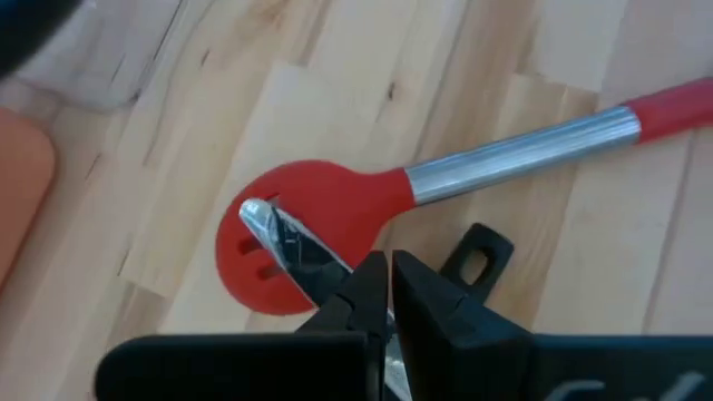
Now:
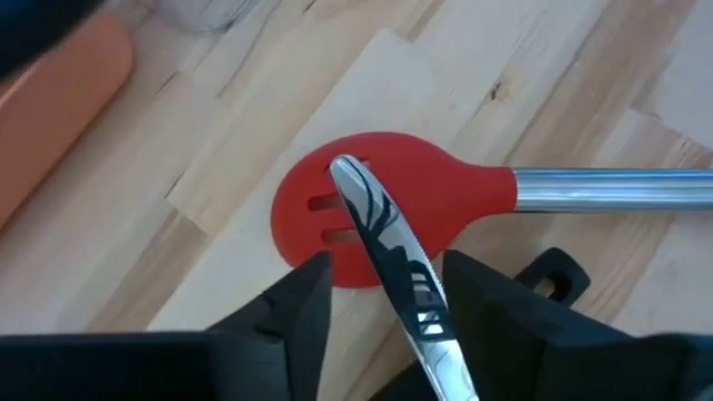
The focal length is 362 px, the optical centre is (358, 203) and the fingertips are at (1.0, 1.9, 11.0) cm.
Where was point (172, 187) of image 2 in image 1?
[122, 264]
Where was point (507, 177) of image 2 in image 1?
[401, 178]
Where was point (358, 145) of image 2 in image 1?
[271, 181]
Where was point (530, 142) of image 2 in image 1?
[436, 129]
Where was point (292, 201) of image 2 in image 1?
[228, 248]
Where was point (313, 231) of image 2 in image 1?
[250, 272]
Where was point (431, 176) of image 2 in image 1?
[337, 194]
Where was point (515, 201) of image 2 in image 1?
[413, 197]
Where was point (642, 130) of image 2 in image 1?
[531, 91]
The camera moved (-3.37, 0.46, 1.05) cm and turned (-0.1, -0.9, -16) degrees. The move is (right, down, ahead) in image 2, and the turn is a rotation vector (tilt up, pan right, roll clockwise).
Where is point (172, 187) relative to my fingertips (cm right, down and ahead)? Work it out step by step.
Match in image 1: (122, 264)
Lens distortion: small
With the camera's turn undone = (122, 264) rotated by (0.1, 0.9, 16) degrees = (123, 197)
Parallax in x = 123 − 172 = -49 px
Pixels from centre = 123 − 358 = -235 px
Depth = (focal length × move right − pixels from centre × move ahead) / parallax = (362 × (-3.37) − (-235) × 1.05) / (-49) = (-1219.94 − (-246.75)) / (-49) = -973.19 / (-49) = 19.9 cm
Right of the camera ≈ -10.4 cm
Down from the camera ≈ -0.9 cm
From the fingertips = (right, down, depth) − fingertips = (-10.4, -0.9, 19.9) − (1.0, 1.9, 11.0) = (-11.4, -2.8, 8.9) cm
Would closing now pinch that exact spot? no
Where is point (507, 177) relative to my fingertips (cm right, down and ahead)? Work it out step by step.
Match in image 1: (401, 178)
Lens distortion: small
With the camera's turn undone = (401, 178) rotated by (0.1, 0.9, 16) degrees = (412, 191)
Parallax in x = 412 − 507 = -95 px
Pixels from centre = 412 − 358 = 54 px
Depth = (focal length × move right − pixels from centre × move ahead) / parallax = (362 × (-3.37) − 54 × 1.05) / (-95) = (-1219.94 − 56.7) / (-95) = -1276.64 / (-95) = 13.4 cm
Right of the camera = (x − centre x) × depth / focal length = (507 − 358) × 13.4 / 362 = 5.5 cm
Down from the camera = (y − centre y) × depth / focal length = (177 − 203) × 13.4 / 362 = -1.0 cm
From the fingertips = (right, down, depth) − fingertips = (5.5, -1.0, 13.4) − (1.0, 1.9, 11.0) = (4.5, -2.9, 2.4) cm
Would closing now pinch that exact spot? no
